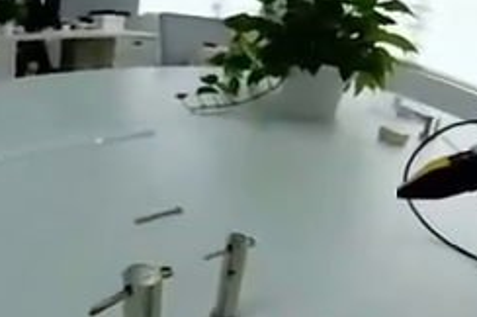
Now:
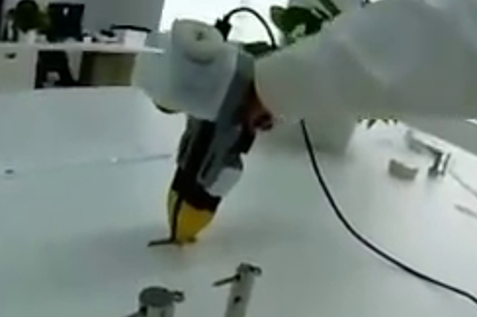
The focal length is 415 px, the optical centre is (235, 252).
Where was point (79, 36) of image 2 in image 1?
[57, 24]
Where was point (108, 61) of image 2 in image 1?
[88, 47]
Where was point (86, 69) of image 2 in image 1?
[66, 56]
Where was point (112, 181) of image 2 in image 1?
[95, 161]
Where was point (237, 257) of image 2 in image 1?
[228, 228]
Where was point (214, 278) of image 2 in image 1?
[204, 252]
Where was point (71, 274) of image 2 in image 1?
[54, 259]
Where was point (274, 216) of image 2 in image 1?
[265, 186]
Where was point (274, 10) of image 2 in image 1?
out of view
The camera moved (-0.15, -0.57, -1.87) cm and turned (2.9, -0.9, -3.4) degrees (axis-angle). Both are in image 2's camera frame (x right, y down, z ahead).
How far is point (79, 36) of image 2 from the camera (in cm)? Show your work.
Match in image 1: (57, 24)
Lens distortion: too large to triangulate
Depth by eye ~ 309.1 cm
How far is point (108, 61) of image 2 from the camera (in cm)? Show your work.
Match in image 1: (88, 47)
Lens distortion: too large to triangulate
Depth by eye ~ 313.1 cm
